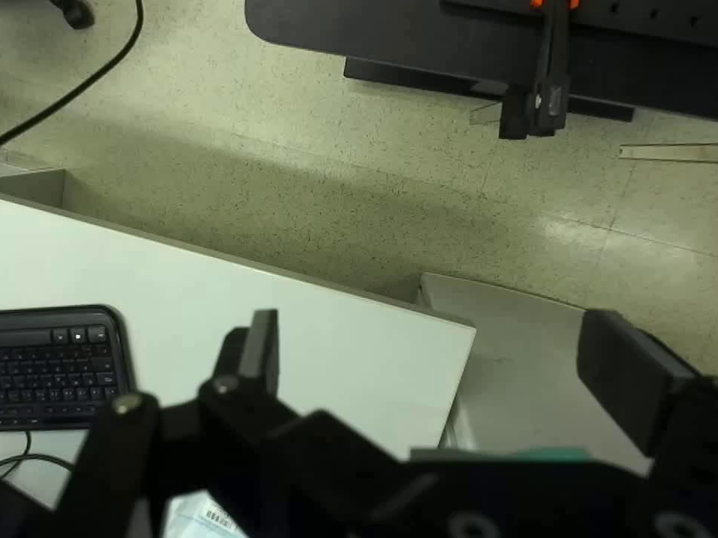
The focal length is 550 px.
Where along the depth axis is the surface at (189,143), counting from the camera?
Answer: 1.4m.
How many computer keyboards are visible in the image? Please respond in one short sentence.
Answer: There is one computer keyboard visible.
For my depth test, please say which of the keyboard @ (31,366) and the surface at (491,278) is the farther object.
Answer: The surface at (491,278).
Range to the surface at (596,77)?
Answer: 0.4m.
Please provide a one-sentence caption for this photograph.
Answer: A robot's gripper is seen from above, over a white desk and a speckled floor.
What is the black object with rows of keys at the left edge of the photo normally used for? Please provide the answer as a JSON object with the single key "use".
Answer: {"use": "typing text and entering commands into a computer"}
